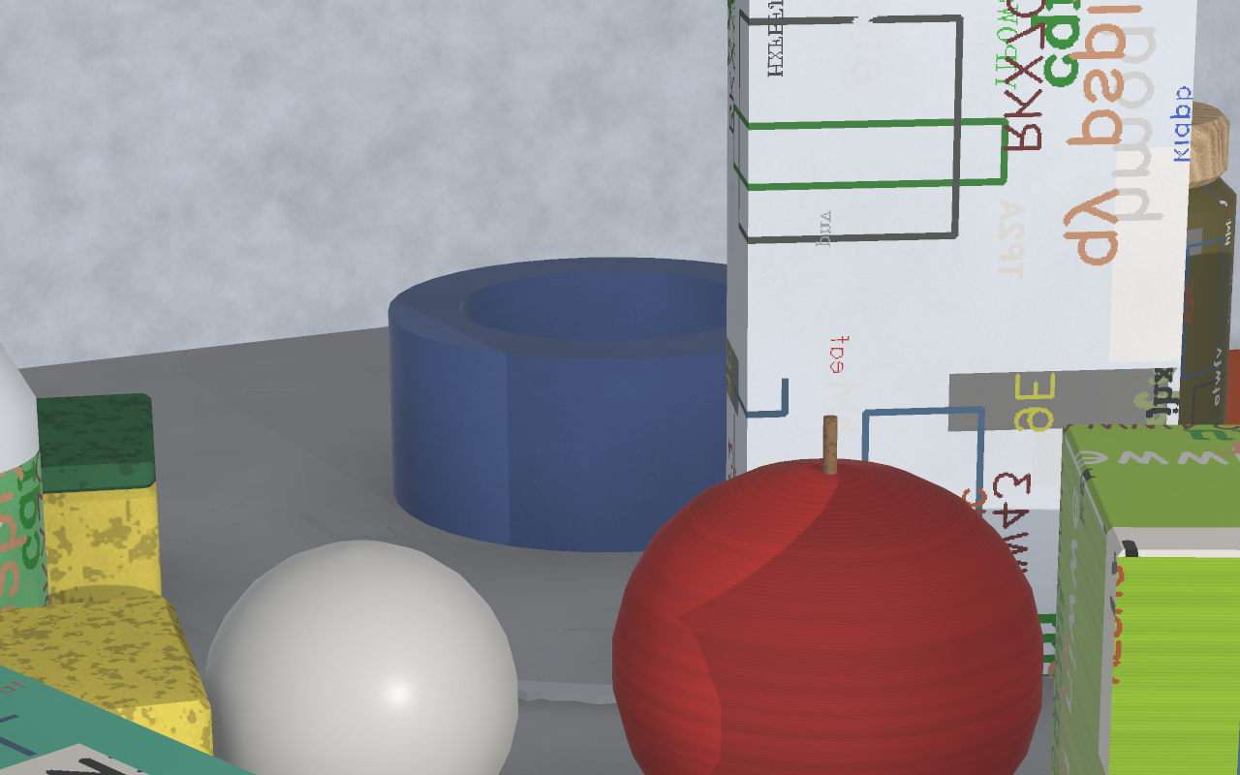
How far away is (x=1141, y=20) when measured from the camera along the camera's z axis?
0.571 metres

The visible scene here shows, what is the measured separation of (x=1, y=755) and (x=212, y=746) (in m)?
0.149

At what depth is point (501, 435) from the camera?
2.264 feet

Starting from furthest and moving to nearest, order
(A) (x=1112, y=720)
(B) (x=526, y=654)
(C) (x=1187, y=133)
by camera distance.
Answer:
(B) (x=526, y=654) → (C) (x=1187, y=133) → (A) (x=1112, y=720)

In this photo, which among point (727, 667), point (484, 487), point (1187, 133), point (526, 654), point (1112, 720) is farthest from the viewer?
point (484, 487)

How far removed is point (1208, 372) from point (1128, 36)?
139mm

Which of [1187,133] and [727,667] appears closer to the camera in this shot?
[727,667]

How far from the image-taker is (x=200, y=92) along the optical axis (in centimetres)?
314.6

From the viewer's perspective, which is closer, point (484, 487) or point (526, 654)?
point (526, 654)

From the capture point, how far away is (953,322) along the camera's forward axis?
23.01 inches

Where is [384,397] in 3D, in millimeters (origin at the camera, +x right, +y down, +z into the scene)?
(-68, 3, 830)

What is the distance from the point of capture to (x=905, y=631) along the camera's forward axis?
481mm

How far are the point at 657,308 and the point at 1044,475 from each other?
0.196 metres

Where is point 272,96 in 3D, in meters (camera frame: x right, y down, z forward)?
(-0.383, -0.321, 3.164)

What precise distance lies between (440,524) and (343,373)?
0.157m

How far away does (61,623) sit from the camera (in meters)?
0.533

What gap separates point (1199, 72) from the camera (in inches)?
133.84

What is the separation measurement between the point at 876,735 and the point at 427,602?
83 mm

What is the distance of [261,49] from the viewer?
10.330 ft

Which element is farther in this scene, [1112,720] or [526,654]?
[526,654]

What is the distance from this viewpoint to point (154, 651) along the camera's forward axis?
0.518m

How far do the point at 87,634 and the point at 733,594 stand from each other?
124 mm

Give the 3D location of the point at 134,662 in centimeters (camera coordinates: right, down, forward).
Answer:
(-8.7, 4.9, 51.3)
